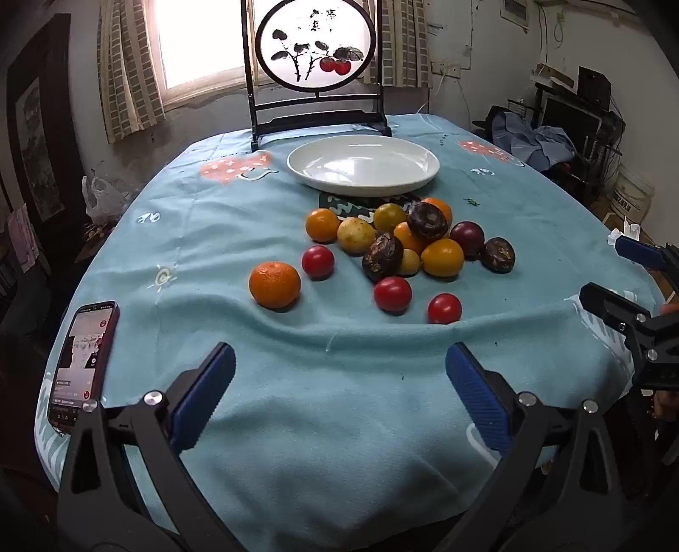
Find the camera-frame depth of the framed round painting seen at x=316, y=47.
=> about 18.8 in
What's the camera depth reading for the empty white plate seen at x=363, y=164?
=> about 17.5 in
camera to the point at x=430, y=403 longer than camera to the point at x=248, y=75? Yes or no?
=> no
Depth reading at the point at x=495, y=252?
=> about 9.6 in
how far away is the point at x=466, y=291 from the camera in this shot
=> about 9.0 in
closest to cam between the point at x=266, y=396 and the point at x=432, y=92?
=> the point at x=266, y=396
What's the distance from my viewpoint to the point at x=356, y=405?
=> about 5.8 in
